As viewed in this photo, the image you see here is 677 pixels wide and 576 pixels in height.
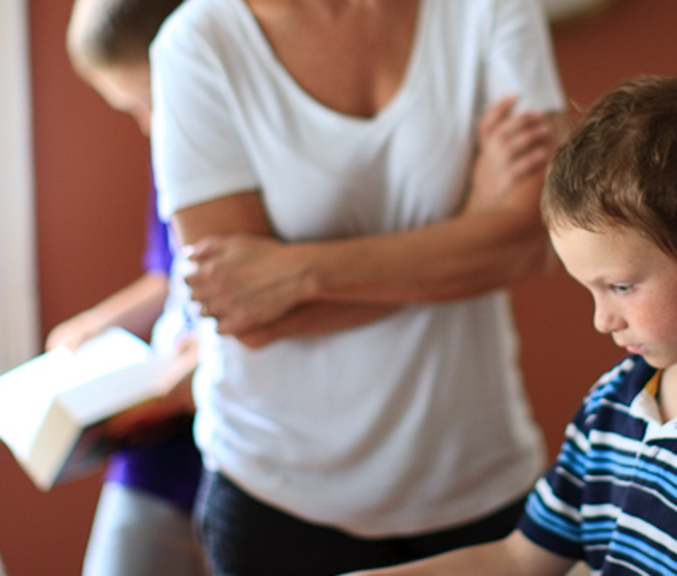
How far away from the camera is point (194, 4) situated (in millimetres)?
1499

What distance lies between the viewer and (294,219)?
1.47 meters

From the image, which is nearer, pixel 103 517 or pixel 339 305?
pixel 339 305

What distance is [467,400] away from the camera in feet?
4.88

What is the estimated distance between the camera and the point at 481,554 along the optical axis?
124cm

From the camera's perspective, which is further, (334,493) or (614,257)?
(334,493)

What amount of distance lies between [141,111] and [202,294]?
707 millimetres

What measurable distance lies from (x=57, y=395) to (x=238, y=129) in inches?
18.1

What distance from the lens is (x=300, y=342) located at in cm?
148

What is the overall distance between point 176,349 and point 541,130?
662 millimetres

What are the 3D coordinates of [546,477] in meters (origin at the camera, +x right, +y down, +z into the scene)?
(0.21, 0.19, 1.24)

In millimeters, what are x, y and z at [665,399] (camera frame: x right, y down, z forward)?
(306, 104, 1139)

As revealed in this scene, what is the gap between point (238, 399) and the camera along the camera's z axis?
59.5 inches

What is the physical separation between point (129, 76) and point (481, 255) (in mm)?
705

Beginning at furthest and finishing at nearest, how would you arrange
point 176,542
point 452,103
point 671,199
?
1. point 176,542
2. point 452,103
3. point 671,199

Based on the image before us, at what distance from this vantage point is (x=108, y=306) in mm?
2136

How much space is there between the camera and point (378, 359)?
1.47 m

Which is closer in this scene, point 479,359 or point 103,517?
point 479,359

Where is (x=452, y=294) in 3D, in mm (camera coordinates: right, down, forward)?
(135, 8, 1445)

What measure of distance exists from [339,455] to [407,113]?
417 millimetres

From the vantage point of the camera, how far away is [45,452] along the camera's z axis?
1632 mm

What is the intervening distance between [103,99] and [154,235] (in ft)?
1.18

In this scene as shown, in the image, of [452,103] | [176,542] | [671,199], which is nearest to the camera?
[671,199]
